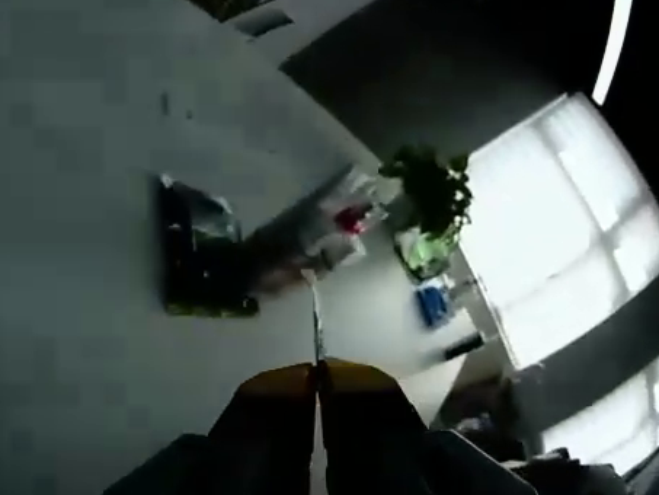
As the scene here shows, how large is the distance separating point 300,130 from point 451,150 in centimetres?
207.1

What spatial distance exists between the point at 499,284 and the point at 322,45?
2.88 meters

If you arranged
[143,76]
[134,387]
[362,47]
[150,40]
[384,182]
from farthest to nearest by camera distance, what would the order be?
[362,47], [384,182], [150,40], [143,76], [134,387]

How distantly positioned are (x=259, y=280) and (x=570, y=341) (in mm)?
2513

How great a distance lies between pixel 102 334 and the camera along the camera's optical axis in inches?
6.93

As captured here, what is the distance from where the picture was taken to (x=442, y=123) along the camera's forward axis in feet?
8.11

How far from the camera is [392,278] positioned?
79.8cm

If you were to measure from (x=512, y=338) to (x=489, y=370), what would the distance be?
0.30m

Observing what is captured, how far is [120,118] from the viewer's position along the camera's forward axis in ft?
0.89

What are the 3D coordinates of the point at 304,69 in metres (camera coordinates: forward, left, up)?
(3.012, 0.264, 1.968)

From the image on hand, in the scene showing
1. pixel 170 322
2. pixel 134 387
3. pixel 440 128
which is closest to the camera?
pixel 134 387

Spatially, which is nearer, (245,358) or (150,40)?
(245,358)

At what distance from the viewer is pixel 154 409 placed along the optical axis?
0.18m

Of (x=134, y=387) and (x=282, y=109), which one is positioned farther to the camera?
(x=282, y=109)

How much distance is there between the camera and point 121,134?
0.872ft

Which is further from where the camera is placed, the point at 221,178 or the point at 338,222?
the point at 221,178

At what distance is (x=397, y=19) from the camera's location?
8.690 ft

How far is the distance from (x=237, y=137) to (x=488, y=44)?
3.07 m

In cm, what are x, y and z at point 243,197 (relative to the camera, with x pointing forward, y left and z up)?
(42.1, 12.1, 7.0)

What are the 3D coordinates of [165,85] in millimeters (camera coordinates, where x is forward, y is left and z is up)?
(370, 248, 240)

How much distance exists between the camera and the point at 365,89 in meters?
2.83

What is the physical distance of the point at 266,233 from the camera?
0.34 m

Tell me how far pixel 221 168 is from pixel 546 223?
8.124ft
